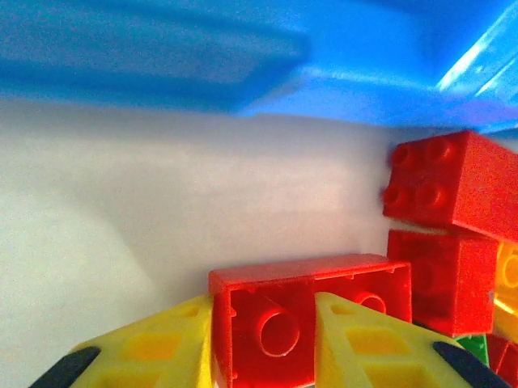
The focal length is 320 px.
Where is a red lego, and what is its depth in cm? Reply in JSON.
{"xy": [454, 181], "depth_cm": 10.3}
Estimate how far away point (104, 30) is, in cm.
4.7
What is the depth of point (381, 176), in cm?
12.9
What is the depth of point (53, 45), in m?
0.050
